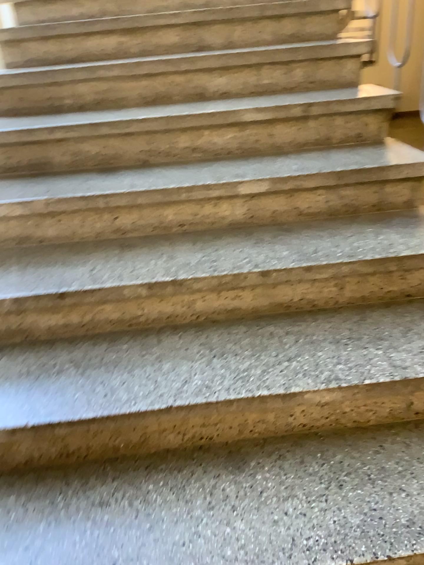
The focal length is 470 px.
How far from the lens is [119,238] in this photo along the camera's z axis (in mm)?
1556

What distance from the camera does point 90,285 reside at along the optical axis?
128 centimetres

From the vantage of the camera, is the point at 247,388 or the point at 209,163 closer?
the point at 247,388

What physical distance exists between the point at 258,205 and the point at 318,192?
199 millimetres

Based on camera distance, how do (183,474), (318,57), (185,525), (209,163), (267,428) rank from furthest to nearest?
(318,57) → (209,163) → (267,428) → (183,474) → (185,525)

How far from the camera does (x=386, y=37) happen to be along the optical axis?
167 centimetres

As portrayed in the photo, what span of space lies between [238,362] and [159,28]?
5.48 feet

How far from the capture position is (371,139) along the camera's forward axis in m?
1.73

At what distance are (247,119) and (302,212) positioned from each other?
1.38ft

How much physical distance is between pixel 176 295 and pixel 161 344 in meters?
0.14

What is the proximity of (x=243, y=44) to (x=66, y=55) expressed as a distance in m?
0.79

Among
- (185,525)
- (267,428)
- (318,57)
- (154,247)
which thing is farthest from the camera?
(318,57)

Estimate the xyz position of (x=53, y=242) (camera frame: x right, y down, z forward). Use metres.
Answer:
(-0.52, -0.11, 1.55)

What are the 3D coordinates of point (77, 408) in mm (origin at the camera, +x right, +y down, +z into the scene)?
(-308, 304, 1081)

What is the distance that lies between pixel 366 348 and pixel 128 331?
0.65 m

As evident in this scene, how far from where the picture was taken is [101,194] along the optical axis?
1472 millimetres

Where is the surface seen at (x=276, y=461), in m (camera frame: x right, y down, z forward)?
(0.15, 0.43, 1.10)

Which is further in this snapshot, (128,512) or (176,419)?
(176,419)

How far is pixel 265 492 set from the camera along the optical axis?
1029 mm

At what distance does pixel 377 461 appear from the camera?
3.55ft

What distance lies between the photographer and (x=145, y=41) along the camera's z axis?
2119 millimetres

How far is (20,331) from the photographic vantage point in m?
1.35
